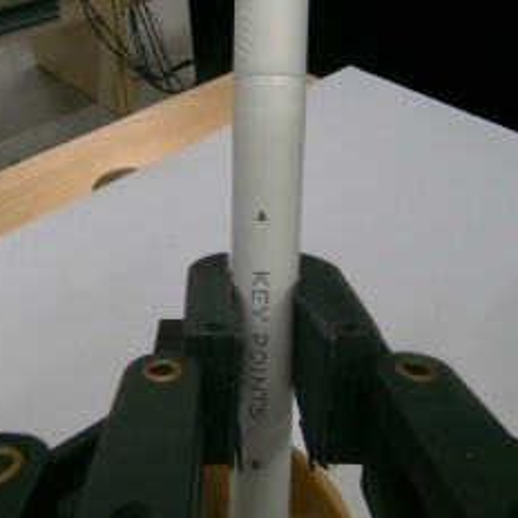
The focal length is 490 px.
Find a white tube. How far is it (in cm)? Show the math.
Pixel: (264, 315)
Edge pixels: (232, 267), (297, 268)
Apparent size = sqrt((297 - 232)^2 + (268 - 267)^2) = 65 px
Real size ≈ 1.1 cm
Distance = focal length * real size / apparent size = 490 * 1.1 / 65 = 8.3 cm
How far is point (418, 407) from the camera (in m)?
0.062
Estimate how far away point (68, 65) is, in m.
1.729
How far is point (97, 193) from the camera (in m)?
0.325
